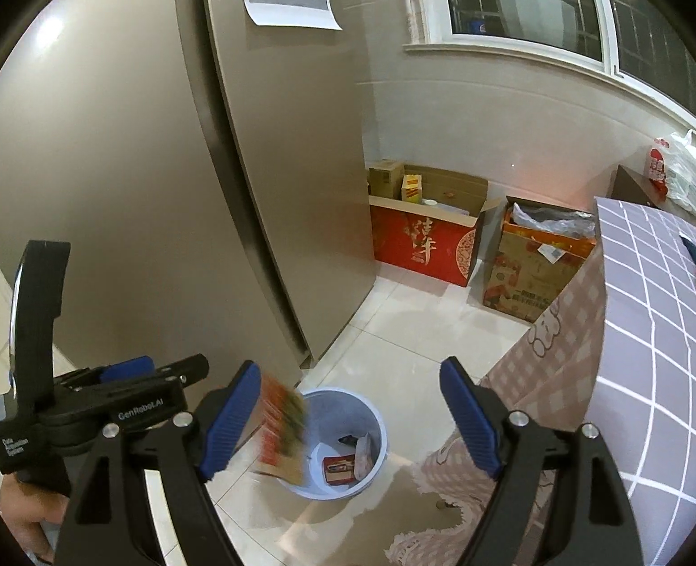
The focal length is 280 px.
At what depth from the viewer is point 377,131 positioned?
1.093 m

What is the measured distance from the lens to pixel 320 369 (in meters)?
0.899

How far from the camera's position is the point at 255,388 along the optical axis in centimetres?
10.4

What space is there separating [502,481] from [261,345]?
0.669 metres

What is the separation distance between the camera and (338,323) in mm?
956

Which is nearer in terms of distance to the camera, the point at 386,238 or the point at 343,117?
the point at 343,117

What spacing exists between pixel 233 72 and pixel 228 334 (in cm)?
53.0

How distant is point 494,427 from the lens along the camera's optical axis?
0.066 metres

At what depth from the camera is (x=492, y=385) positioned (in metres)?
0.315

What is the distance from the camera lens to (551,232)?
0.694 meters

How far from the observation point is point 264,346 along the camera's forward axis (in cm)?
67.1

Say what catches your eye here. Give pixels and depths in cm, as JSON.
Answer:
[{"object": "tall grey fridge", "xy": [167, 192], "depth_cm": 35.4}, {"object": "brown carton", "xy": [533, 273], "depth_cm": 78.0}, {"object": "red carton", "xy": [425, 248], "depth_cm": 107.4}, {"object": "small red box", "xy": [339, 469], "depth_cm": 57.8}, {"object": "pink checked cloth", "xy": [566, 349], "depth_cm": 17.9}]

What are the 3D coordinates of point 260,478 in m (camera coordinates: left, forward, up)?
(0.254, 0.621, -0.561)

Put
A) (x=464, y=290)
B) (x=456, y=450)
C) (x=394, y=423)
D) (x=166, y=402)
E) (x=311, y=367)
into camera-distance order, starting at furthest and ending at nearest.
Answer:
1. (x=464, y=290)
2. (x=311, y=367)
3. (x=394, y=423)
4. (x=456, y=450)
5. (x=166, y=402)

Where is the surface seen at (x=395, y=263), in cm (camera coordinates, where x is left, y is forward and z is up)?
(-21.0, 121.3, 8.9)

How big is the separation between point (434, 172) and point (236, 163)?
85.8cm

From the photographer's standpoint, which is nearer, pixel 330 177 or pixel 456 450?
pixel 456 450

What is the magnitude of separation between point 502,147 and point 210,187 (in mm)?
975
